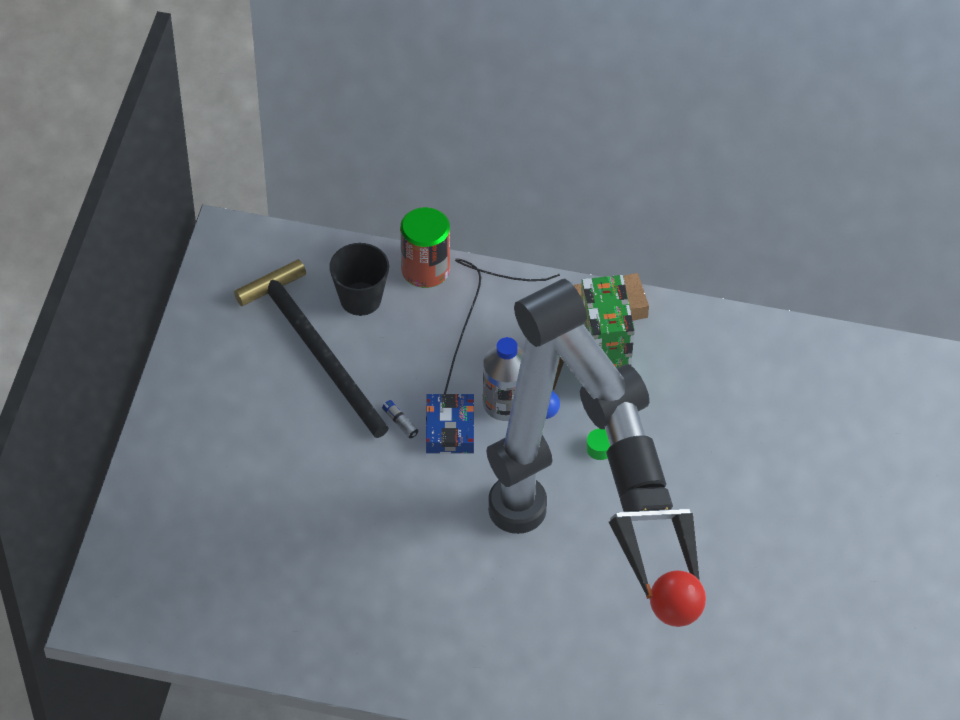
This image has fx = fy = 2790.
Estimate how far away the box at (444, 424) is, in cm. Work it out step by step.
Real span ~ 6.8 cm
Edges: (426, 424), (473, 424)
Span in pixels = 473 - 426 = 47 px
Depth = focal length * real span / span in pixels = 2790 * 6.8 / 47 = 403.7 cm
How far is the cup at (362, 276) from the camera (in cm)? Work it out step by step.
Real span ~ 10.3 cm
Edges: (352, 244), (373, 310)
Span in pixels = sqrt((373 - 352)**2 + (310 - 244)**2) = 69 px
Depth = focal length * real span / span in pixels = 2790 * 10.3 / 69 = 416.5 cm
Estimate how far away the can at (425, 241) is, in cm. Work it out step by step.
Real span ~ 12.4 cm
Edges: (425, 207), (425, 287)
Span in pixels = 287 - 207 = 80 px
Depth = focal length * real span / span in pixels = 2790 * 12.4 / 80 = 432.4 cm
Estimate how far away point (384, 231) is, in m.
4.805
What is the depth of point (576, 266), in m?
4.765
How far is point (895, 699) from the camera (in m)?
3.793
